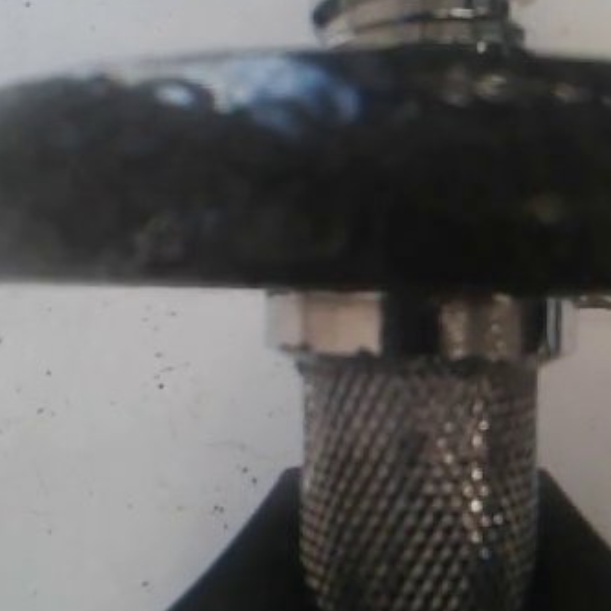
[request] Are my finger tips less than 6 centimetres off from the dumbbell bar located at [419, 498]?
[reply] Yes
